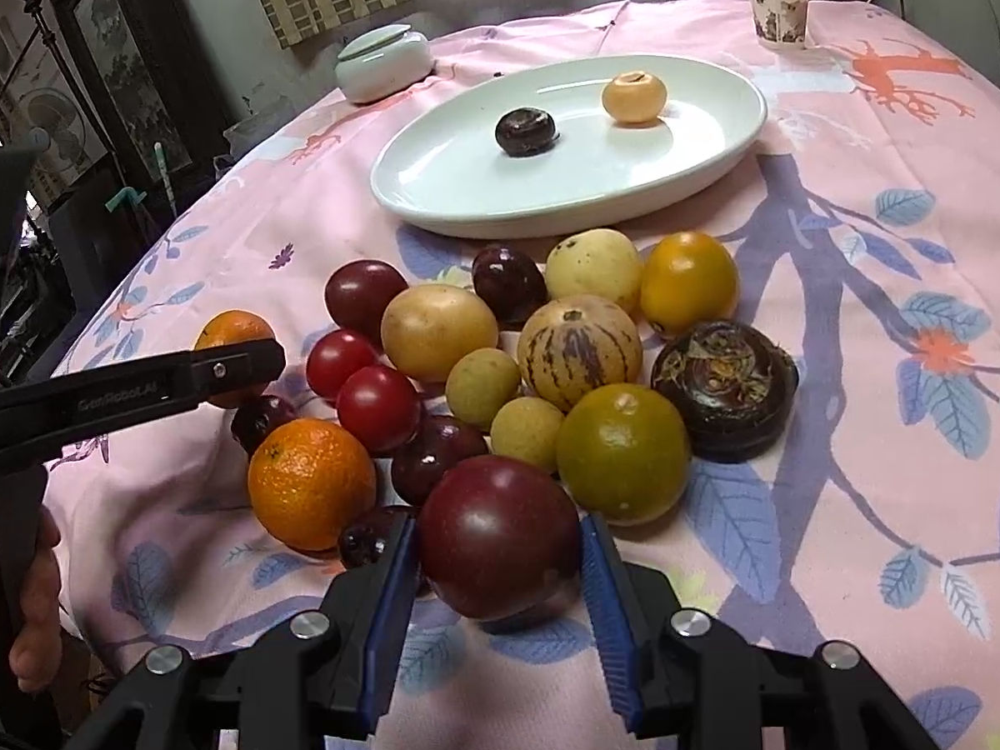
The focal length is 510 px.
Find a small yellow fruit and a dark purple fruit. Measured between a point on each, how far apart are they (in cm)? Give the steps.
Small yellow fruit: at (599, 261), depth: about 18.3 cm
Dark purple fruit: at (442, 442), depth: about 16.5 cm
Gap across the image: about 8.5 cm
Depth gap = 18.3 - 16.5 = 1.8 cm
Distance = sqrt(gap across the image^2 + depth gap^2) = sqrt(8.5^2 + 1.8^2) = 8.7 cm
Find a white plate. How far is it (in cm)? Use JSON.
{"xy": [442, 174], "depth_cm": 33.1}
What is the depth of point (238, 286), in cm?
33.9
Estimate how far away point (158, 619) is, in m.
0.152
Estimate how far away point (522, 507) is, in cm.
11.1
